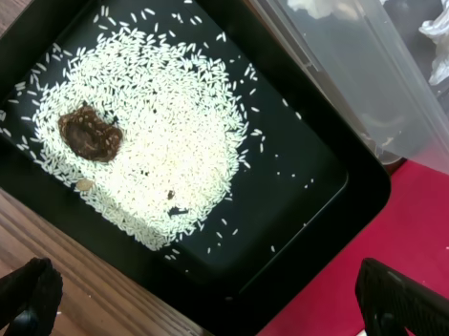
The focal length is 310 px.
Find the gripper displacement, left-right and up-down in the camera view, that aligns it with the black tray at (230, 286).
right 0.8 in and down 6.0 in
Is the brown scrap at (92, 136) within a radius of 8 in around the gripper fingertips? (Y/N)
Y
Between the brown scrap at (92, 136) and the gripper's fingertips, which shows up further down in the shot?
the gripper's fingertips
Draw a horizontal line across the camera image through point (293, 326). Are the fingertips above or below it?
above
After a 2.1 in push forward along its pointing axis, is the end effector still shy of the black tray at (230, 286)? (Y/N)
Y
